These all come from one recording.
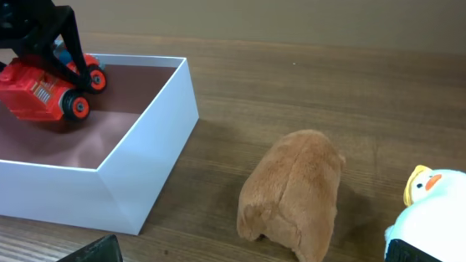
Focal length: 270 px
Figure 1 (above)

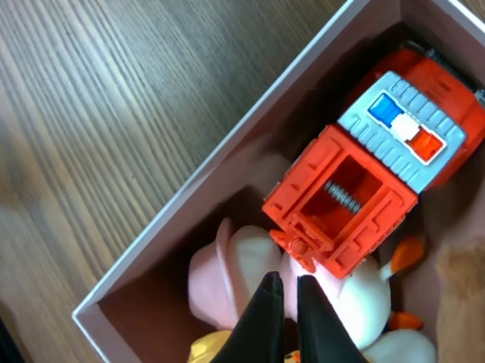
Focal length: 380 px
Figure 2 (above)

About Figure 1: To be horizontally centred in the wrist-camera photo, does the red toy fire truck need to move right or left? Right.
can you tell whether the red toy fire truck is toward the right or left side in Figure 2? Right.
